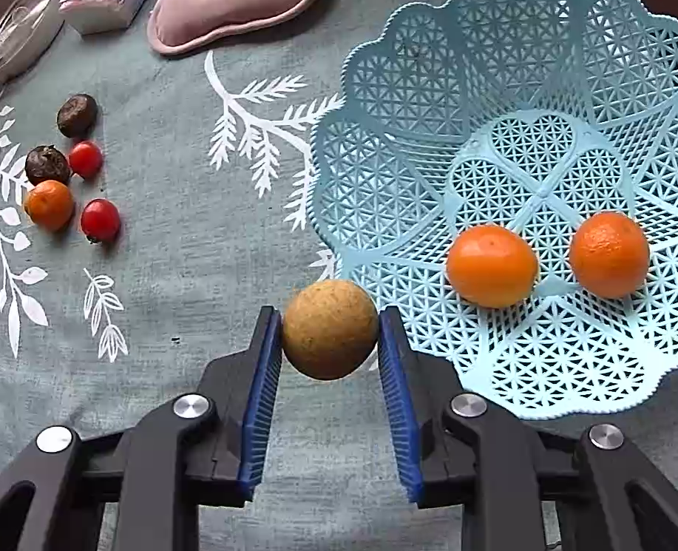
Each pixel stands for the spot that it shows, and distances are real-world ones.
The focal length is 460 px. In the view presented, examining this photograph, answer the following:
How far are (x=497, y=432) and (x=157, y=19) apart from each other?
1.323 ft

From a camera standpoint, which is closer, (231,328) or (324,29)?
(231,328)

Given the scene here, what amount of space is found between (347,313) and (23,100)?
0.498 metres

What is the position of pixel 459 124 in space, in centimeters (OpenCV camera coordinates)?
(6.8, -8.2, 23.7)

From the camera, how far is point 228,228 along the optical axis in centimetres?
27.0

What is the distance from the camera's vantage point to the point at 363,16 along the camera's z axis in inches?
10.98

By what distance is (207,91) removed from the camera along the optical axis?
0.996 feet

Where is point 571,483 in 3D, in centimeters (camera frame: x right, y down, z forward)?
(4.3, 4.0, 7.0)

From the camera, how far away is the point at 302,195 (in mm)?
261

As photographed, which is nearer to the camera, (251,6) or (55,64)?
(251,6)

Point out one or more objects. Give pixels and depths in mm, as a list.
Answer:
- small tan fruit (329, 330): 115 mm

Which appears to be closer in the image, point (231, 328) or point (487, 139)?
point (487, 139)

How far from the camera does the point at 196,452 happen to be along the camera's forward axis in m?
0.075

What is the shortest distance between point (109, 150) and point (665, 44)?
0.392 metres

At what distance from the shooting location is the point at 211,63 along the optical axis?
0.308m

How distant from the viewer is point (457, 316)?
0.665 feet

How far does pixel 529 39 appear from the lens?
0.214 meters

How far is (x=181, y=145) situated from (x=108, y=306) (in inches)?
4.93
